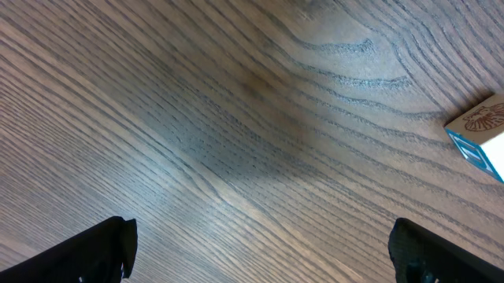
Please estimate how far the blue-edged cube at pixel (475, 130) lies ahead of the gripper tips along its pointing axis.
1.9 inches.
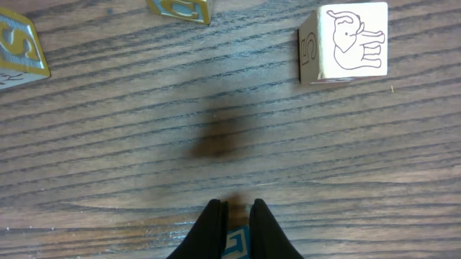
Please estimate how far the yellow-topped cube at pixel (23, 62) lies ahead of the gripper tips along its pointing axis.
1.5 inches.
